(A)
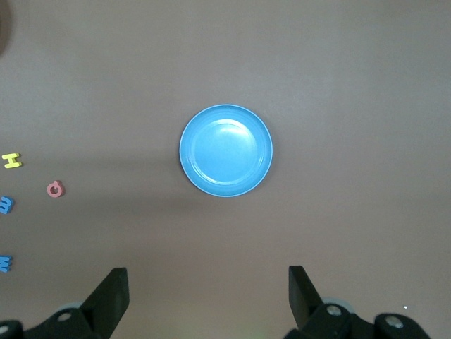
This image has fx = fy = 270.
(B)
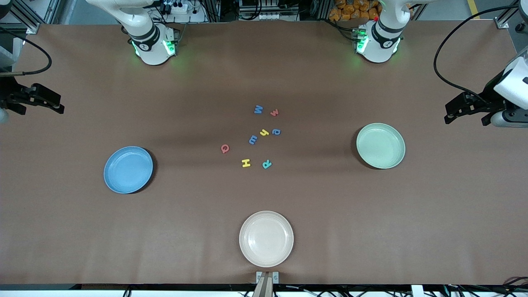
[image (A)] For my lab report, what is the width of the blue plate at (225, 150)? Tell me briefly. 20.0 cm, roughly.
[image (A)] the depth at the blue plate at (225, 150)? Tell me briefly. Maybe 59.8 cm.
